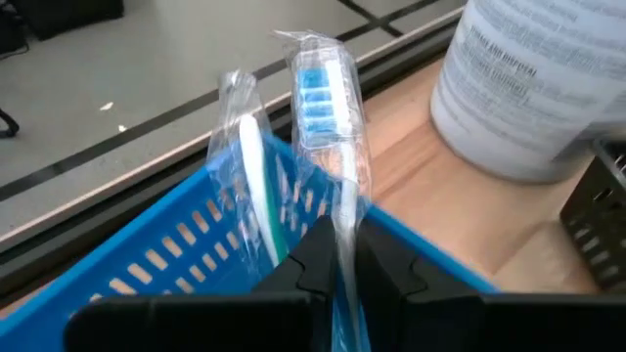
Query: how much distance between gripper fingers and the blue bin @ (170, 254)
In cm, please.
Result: around 6.8 cm
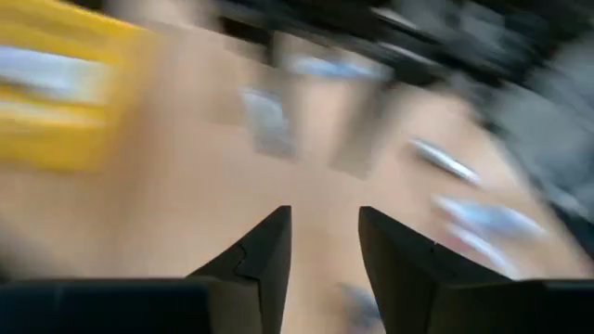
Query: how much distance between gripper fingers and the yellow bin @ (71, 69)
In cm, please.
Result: around 23.6 cm
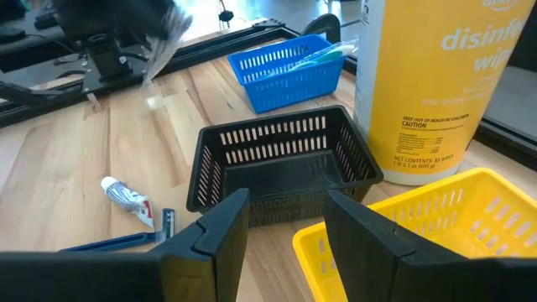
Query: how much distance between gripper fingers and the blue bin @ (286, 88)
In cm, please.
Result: around 29.1 cm
